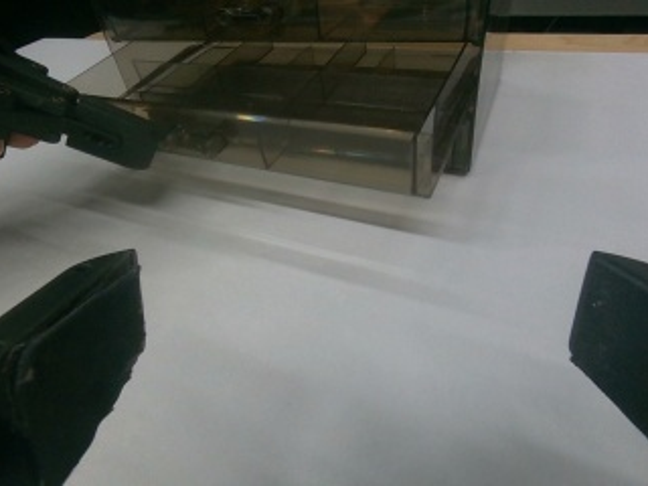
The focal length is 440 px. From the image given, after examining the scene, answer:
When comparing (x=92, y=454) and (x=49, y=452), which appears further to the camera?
(x=92, y=454)

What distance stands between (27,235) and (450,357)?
9.56 inches

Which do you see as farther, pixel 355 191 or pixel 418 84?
pixel 355 191

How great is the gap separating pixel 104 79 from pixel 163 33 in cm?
5.0

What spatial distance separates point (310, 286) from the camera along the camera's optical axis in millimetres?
198

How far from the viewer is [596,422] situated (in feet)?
0.47

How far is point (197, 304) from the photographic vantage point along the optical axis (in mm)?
198

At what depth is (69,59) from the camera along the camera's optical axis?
499 millimetres

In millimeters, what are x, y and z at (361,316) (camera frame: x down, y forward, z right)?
(30, 182, 15)

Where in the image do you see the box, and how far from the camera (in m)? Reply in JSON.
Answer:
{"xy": [308, 61], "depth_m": 0.237}

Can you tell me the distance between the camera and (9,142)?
19.5 cm

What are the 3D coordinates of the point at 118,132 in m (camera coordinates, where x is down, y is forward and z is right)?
(-0.054, 0.211, -0.100)

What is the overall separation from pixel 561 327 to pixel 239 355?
12.4cm

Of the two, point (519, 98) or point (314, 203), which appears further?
point (519, 98)

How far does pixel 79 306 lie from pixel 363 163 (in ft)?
0.44

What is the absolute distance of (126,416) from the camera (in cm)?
16.2

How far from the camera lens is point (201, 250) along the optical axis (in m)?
0.23

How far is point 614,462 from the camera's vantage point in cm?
13.3
